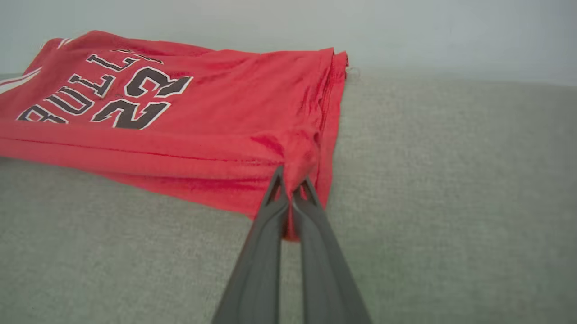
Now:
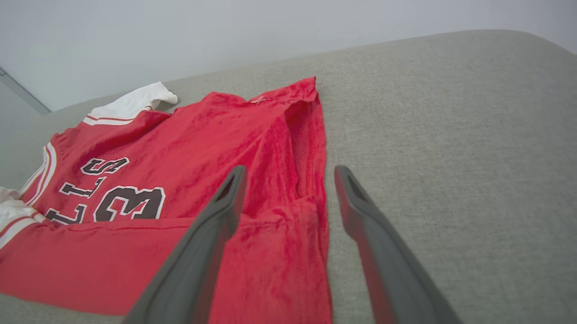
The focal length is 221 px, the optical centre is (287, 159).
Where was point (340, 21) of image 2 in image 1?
[354, 18]
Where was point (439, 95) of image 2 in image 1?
[514, 306]
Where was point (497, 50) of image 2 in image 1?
out of view
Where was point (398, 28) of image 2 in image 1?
[434, 44]
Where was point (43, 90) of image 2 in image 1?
out of view
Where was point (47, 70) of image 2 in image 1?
out of view
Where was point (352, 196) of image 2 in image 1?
on the gripper
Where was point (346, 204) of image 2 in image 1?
on the gripper
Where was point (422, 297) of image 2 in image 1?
on the gripper
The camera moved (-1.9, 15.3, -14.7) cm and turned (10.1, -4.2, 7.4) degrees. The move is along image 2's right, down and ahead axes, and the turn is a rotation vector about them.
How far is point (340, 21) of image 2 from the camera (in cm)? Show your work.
In image 1: (354, 18)
Lens distortion: small
With the camera's turn undone = (354, 18) rotated by (-10.1, 4.2, -7.4) degrees = (350, 58)
Shift in y = 58 - 21 = 37 px
Pixels from centre = 58 - 159 = -101 px
Depth = (focal length · move down - pixels from centre · move ahead) / shift = (221 · 15.3 - (-101) · (-14.7)) / 37 = (3381.3 - 1484.7) / 37 = 1896.6 / 37 = 51.3 cm
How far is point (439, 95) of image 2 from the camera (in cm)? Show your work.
In image 1: (514, 306)
Lens distortion: too large to triangulate
Estimated depth ≈ 23.7 cm
